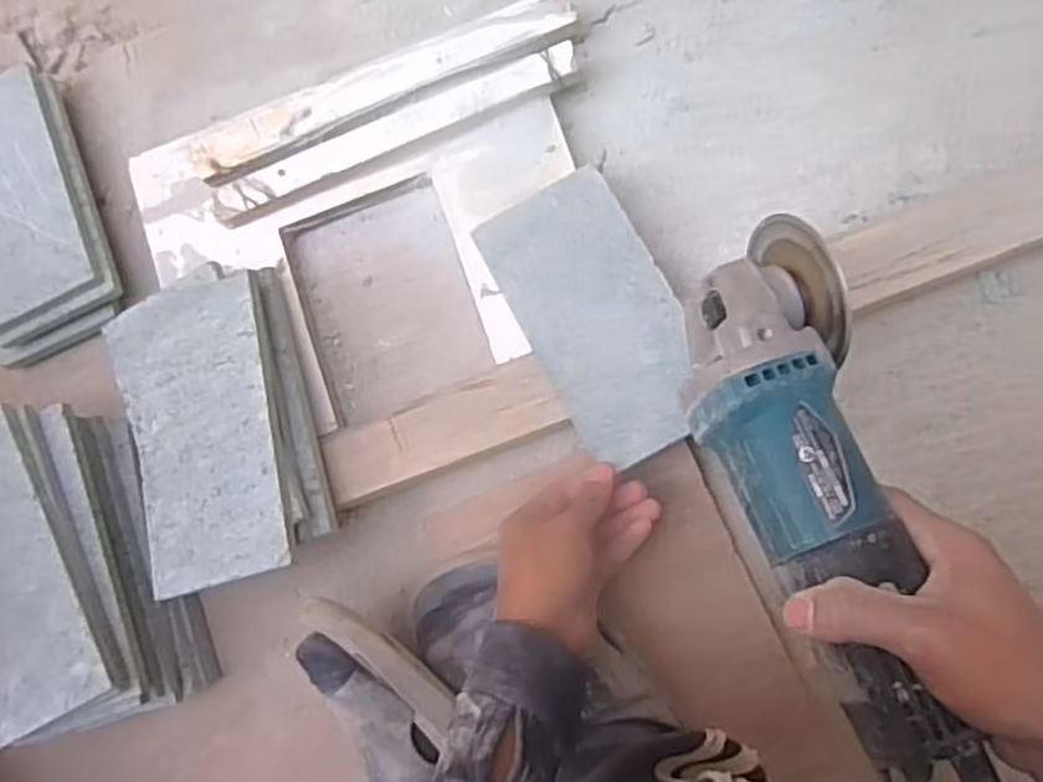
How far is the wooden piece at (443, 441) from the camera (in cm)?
57.8
